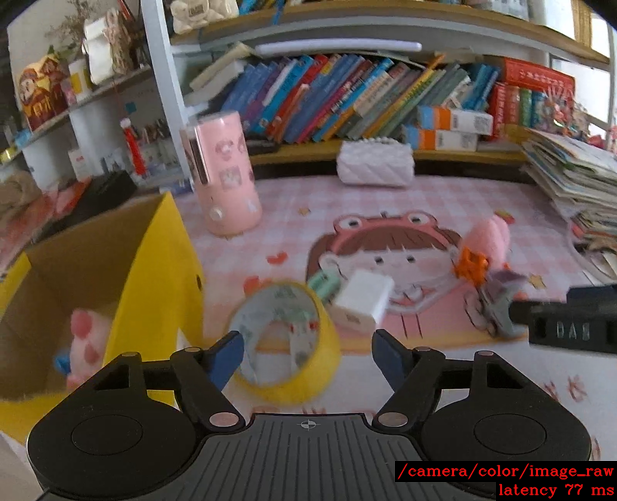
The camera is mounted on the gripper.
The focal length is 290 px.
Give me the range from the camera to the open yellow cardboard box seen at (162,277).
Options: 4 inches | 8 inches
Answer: 8 inches
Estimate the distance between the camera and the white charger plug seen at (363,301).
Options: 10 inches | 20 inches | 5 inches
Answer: 10 inches
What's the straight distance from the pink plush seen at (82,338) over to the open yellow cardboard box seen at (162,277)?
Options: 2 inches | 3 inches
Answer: 3 inches
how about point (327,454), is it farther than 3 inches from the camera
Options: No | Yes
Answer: No
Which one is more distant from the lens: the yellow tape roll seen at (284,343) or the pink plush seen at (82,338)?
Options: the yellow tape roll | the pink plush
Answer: the yellow tape roll
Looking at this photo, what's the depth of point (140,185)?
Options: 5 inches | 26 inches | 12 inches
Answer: 26 inches
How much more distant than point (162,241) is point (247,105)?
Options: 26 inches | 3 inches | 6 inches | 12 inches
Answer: 12 inches
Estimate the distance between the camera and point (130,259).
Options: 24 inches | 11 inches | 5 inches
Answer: 11 inches
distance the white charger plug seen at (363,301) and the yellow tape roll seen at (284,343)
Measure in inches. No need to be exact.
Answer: 3 inches
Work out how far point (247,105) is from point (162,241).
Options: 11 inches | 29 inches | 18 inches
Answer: 18 inches
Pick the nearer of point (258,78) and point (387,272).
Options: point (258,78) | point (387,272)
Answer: point (387,272)
